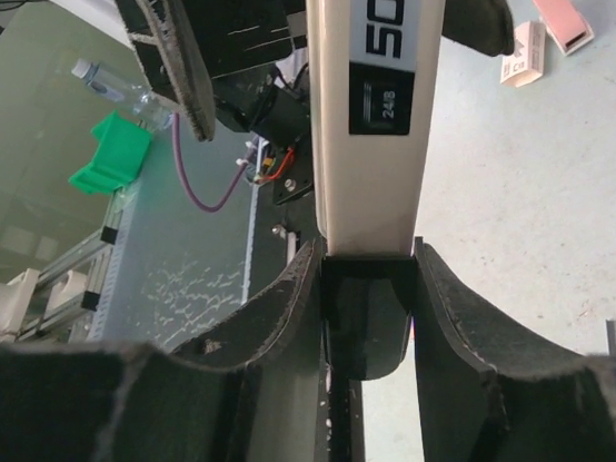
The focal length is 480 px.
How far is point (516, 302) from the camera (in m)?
0.342
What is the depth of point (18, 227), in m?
1.650
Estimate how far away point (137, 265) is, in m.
0.741
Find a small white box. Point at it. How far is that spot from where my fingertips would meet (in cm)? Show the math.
Where the fingertips would meet: pixel (370, 249), depth ≈ 14.9 cm
Small white box: pixel (523, 66), depth ≈ 40.5 cm
Ahead = object depth − fingertip depth = 40.5 − 14.9 = 25.6 cm
Right of the fingertips ≈ 12.6 cm
Down from the fingertips ≈ -12.6 cm
Distance = √(ahead² + right² + down²) = √(25.6² + 12.6² + (-12.6)²) = 31.2 cm
